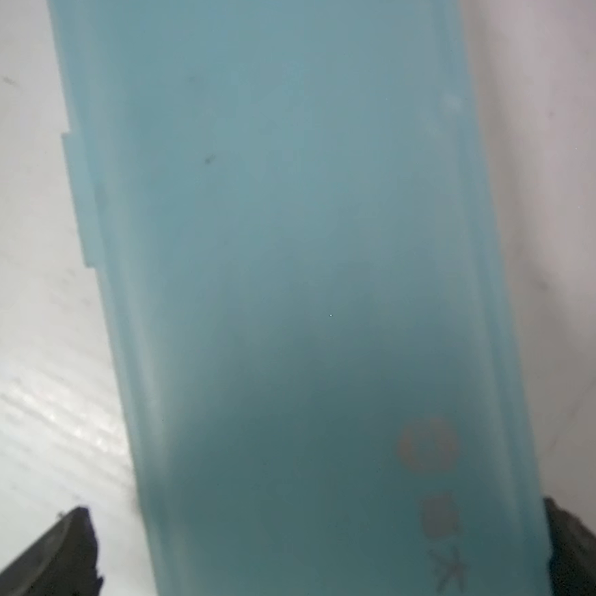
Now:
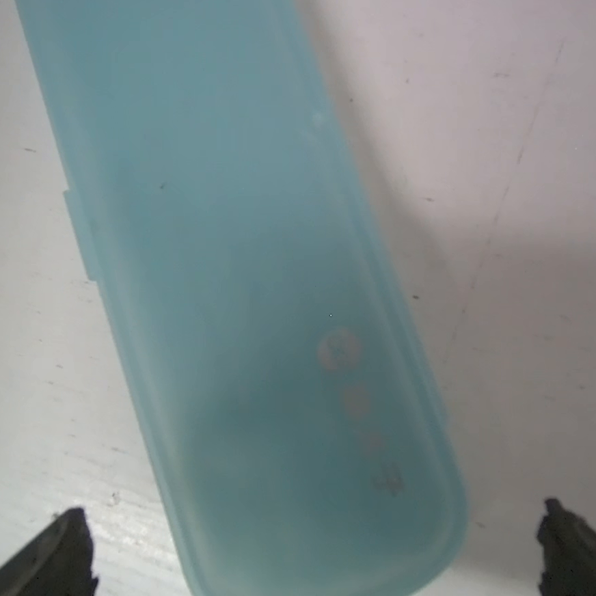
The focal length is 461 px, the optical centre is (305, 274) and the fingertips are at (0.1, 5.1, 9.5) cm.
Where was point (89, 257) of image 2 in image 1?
[90, 233]
